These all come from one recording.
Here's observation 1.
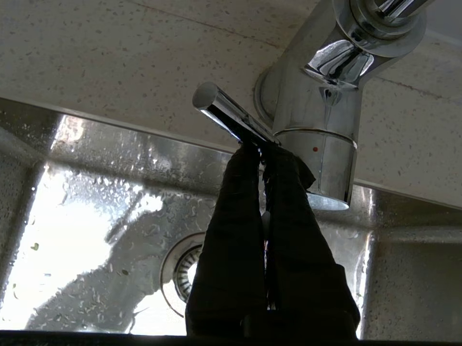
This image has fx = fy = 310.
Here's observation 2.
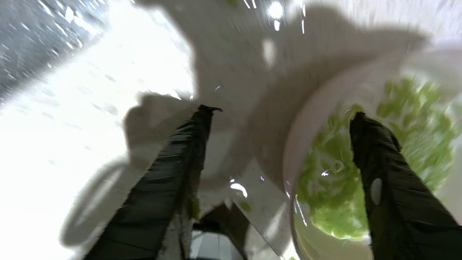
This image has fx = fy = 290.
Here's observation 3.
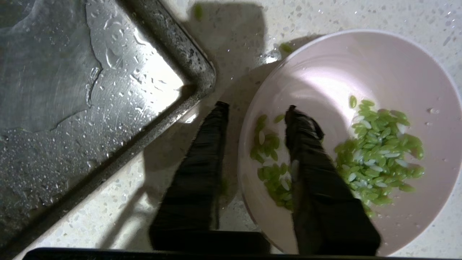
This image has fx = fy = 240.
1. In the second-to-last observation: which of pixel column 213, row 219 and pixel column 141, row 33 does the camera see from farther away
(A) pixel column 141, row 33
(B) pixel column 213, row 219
(B) pixel column 213, row 219
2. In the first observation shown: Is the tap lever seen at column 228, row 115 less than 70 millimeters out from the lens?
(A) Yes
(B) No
(B) No
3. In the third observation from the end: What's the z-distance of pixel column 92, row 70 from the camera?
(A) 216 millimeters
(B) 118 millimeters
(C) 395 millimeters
(A) 216 millimeters
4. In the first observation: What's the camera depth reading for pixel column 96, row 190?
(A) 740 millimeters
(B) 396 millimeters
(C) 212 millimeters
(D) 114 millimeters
(B) 396 millimeters
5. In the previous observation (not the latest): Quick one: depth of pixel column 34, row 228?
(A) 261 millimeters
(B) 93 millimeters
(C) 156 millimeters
(C) 156 millimeters
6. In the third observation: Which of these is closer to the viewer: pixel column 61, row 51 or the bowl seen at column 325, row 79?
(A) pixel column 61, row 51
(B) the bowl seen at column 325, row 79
(B) the bowl seen at column 325, row 79
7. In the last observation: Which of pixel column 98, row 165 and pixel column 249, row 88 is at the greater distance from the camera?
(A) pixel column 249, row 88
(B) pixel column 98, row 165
(B) pixel column 98, row 165
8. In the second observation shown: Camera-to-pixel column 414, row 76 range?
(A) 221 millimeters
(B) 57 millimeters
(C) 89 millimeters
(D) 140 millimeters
(D) 140 millimeters
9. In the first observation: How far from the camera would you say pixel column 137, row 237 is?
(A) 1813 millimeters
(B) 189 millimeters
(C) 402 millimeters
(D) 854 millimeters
(C) 402 millimeters
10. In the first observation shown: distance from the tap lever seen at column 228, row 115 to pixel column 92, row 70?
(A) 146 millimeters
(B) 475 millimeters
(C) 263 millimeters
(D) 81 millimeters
(A) 146 millimeters
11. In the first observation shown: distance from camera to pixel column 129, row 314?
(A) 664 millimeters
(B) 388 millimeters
(B) 388 millimeters
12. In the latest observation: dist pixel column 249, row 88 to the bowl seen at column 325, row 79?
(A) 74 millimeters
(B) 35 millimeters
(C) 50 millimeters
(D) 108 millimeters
(C) 50 millimeters
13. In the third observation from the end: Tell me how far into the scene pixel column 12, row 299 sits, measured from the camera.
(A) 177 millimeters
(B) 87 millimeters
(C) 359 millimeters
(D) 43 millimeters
(C) 359 millimeters
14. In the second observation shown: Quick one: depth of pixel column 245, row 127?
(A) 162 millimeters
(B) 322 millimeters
(A) 162 millimeters
